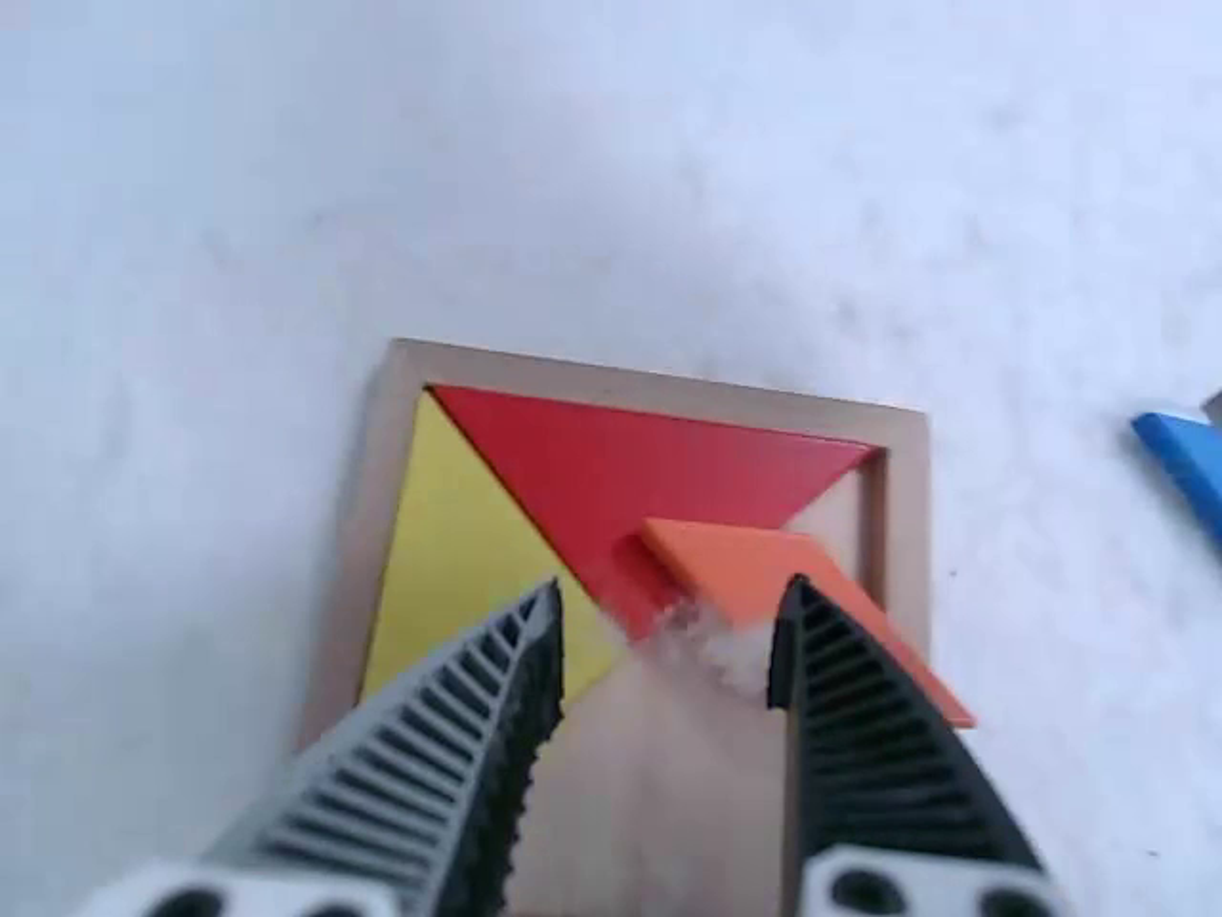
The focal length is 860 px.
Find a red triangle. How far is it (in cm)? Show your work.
Pixel: (587, 469)
Endpoints: (624, 626), (653, 416)
Apparent span = sqrt((653 - 624)^2 + (626 - 416)^2) = 212 px
Physical span: about 4.6 cm
Distance from the camera = focal length * physical span / apparent span = 860 * 4.6 / 212 = 18.7 cm
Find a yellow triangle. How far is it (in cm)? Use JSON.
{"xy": [468, 553], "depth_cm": 17.4}
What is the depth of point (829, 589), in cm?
17.6
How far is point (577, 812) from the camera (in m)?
0.165
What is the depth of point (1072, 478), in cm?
20.2
